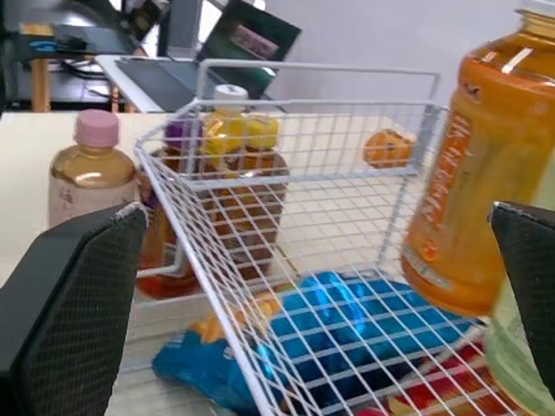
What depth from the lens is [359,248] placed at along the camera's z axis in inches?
20.89

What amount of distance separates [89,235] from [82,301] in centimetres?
1.0

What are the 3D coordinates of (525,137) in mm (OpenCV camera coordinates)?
(104, -30, 212)

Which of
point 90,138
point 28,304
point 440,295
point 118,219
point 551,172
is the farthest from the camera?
point 90,138

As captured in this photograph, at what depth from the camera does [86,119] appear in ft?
1.202

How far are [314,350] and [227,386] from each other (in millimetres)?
73

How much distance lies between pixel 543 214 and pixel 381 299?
0.240 m

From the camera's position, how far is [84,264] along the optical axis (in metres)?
0.072

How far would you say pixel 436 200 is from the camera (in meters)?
0.252

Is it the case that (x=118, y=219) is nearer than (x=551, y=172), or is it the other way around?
(x=118, y=219)

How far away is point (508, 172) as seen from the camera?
223 mm

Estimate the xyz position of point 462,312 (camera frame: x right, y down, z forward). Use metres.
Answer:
(0.098, 0.055, 0.274)

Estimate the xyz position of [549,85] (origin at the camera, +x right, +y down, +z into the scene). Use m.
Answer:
(0.110, -0.050, 0.202)

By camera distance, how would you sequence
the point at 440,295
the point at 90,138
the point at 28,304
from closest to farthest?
the point at 28,304 → the point at 440,295 → the point at 90,138

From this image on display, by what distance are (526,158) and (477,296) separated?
0.266 ft

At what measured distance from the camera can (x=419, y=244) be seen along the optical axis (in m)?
0.270

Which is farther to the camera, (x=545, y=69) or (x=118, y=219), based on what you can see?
(x=545, y=69)

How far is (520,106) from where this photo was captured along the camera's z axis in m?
0.206

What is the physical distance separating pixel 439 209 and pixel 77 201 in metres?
0.256

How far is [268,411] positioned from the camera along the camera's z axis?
0.167 meters

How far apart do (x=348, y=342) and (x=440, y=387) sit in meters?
0.055

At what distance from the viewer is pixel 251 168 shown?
1.384ft

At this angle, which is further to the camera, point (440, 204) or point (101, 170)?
point (101, 170)
